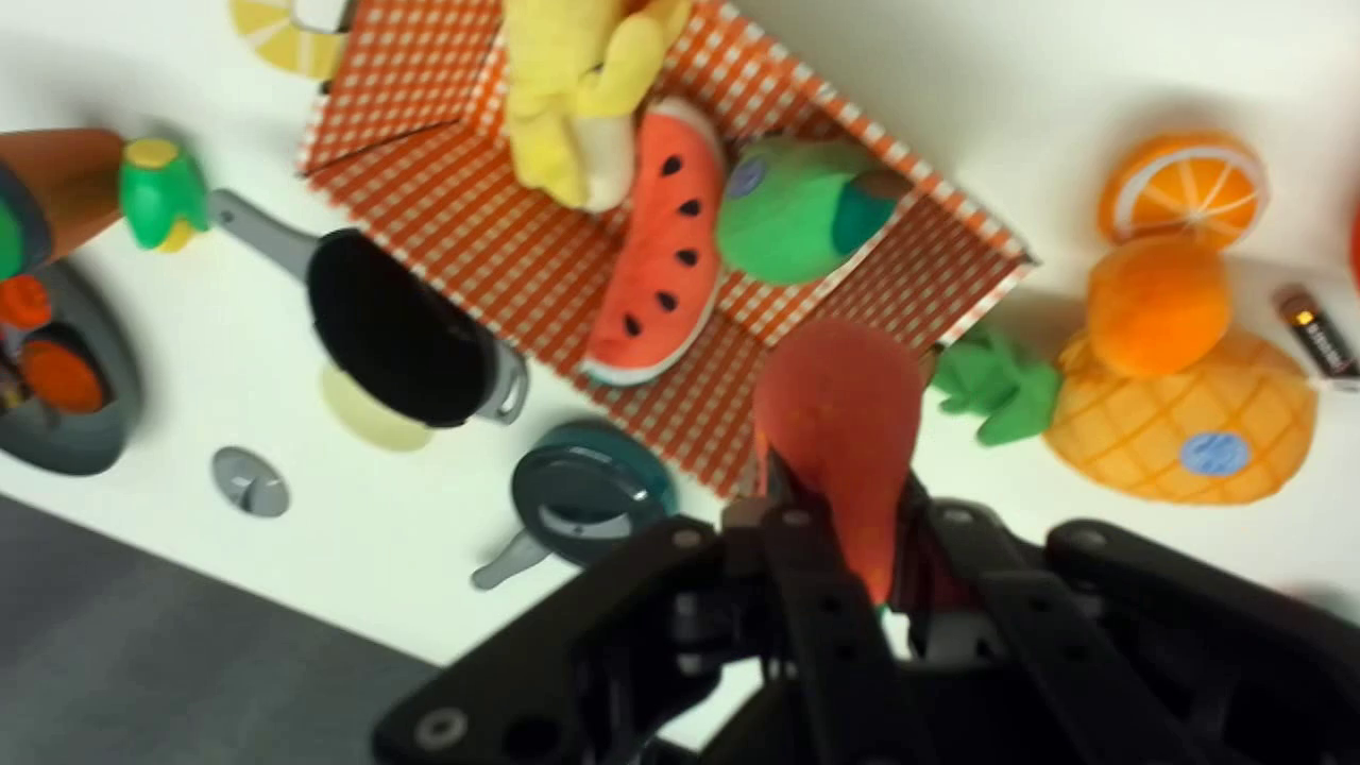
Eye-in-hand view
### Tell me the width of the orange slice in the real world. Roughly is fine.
Maybe 0.04 m.

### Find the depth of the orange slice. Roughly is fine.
Approximately 0.31 m.

